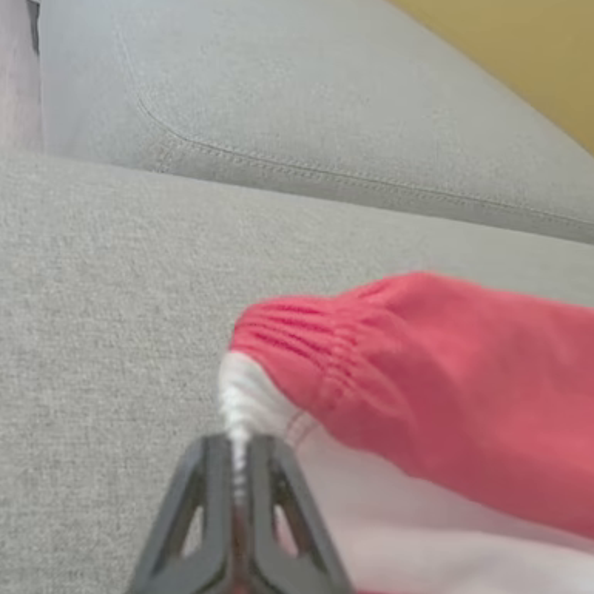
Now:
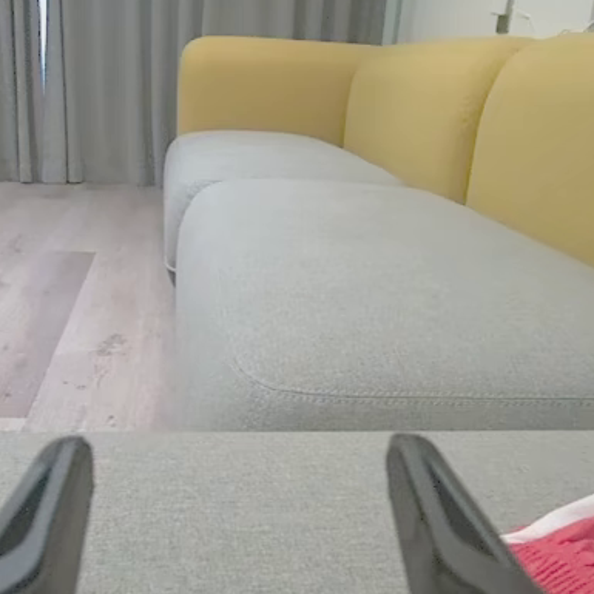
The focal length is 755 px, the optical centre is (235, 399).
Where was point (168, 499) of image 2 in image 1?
[119, 225]
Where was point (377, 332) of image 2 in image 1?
[297, 96]
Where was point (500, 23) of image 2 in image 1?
out of view
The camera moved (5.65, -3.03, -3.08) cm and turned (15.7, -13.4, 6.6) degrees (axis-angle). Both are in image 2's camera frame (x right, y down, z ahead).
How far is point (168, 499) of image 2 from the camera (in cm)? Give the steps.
Match in image 1: (119, 225)
Lens distortion: small
With the camera's turn undone = (119, 225) rotated by (-15.7, 13.4, -6.6) degrees = (291, 440)
Parallax in x = 291 - 168 = 123 px
Pixels from centre = 291 - 235 = 56 px
Depth = (focal length × move right - pixels from centre × move ahead) / parallax = (755 × 5.65 - 56 × (-3.08)) / 123 = (4265.75 - (-172.48)) / 123 = 4438.23 / 123 = 36.1 cm
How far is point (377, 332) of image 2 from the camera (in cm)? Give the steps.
Match in image 1: (297, 96)
Lens distortion: small
With the camera's turn undone = (297, 96) rotated by (-15.7, 13.4, -6.6) degrees = (448, 295)
Parallax in x = 448 - 377 = 71 px
Pixels from centre = 448 - 235 = 213 px
Depth = (focal length × move right - pixels from centre × move ahead) / parallax = (755 × 5.65 - 213 × (-3.08)) / 71 = (4265.75 - (-656.04)) / 71 = 4921.79 / 71 = 69.3 cm
